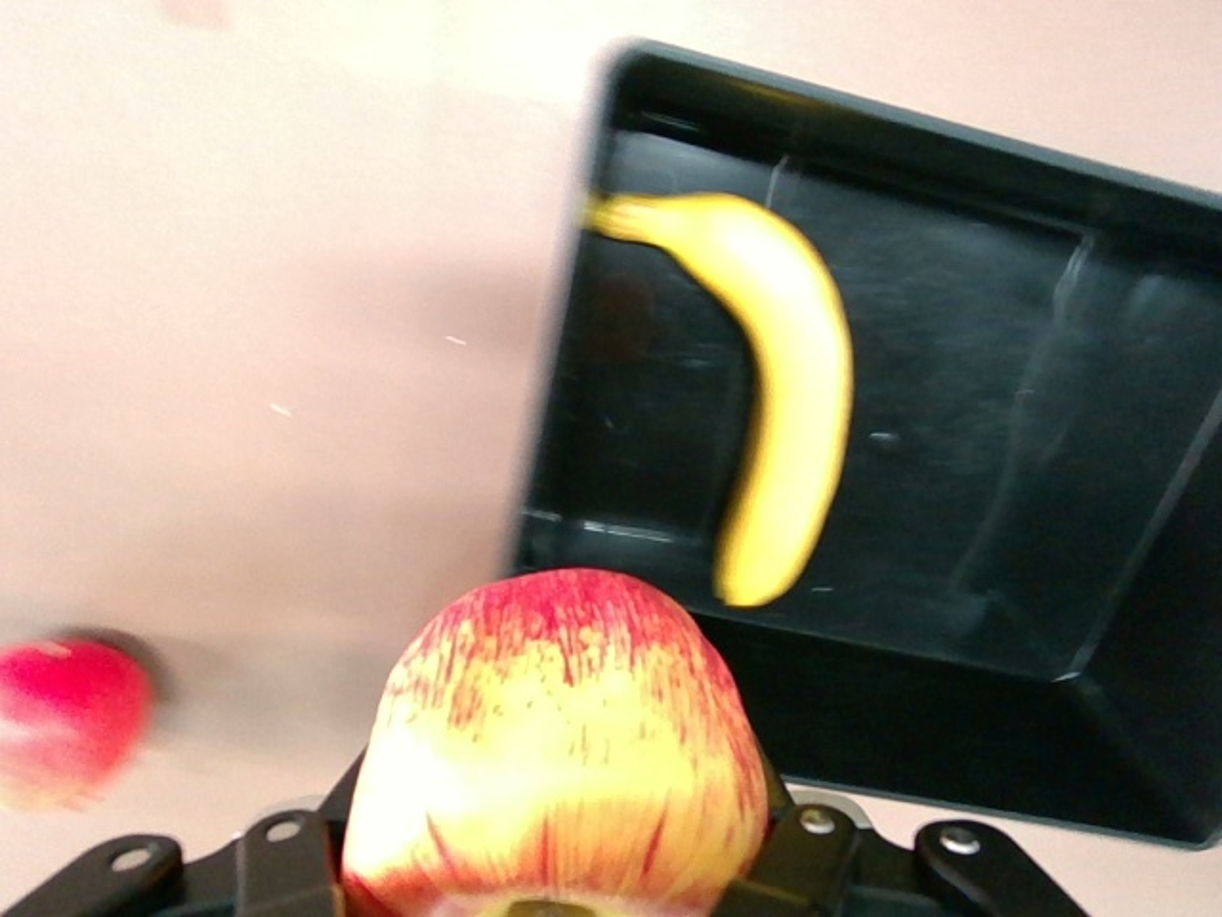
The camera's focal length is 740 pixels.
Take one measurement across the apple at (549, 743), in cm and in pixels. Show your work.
Actual span ~ 5.9 cm
Edges: (369, 743), (755, 743)
Span in the image = 755 - 369 = 386 px
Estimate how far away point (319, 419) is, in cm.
34.4
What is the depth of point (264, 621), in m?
0.384
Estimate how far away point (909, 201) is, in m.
0.312
